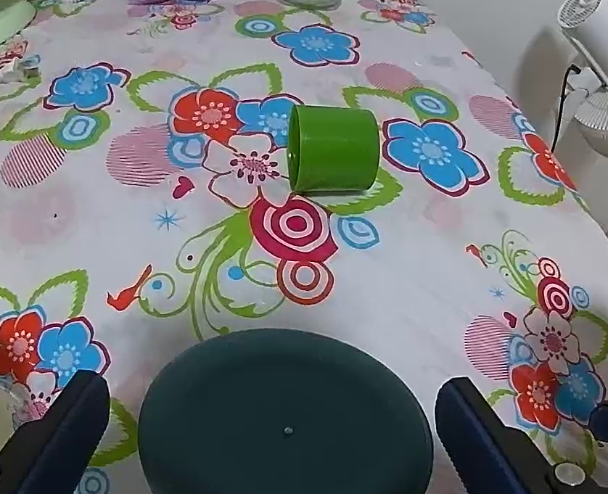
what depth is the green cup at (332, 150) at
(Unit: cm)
24.0

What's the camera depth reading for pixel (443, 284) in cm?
24.0

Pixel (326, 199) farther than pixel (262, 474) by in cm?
19.5

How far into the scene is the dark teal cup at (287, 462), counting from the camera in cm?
7.8

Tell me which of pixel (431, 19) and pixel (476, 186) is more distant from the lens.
pixel (431, 19)

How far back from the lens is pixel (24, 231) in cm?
23.3

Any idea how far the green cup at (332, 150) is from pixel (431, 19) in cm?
36.3

